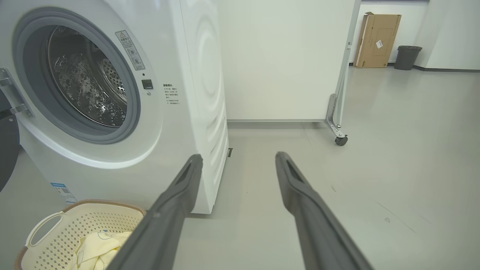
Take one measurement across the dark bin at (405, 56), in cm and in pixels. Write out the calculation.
Actual size ≈ 24.3 cm
Edge pixels: (397, 55), (415, 59)
Size in the image = √((415 - 397)² + (59 - 55)²) = 18 px
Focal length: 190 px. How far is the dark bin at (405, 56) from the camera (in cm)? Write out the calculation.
Distance = focal length × actual size / size in the image = 190 × 24.3 / 18 = 256.5 cm
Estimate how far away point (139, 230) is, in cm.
6.3
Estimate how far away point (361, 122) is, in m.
1.210
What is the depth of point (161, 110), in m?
0.439
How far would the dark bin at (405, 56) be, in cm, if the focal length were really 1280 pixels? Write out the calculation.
Distance = focal length × actual size / size in the image = 1280 × 24.3 / 18 = 1728.0 cm
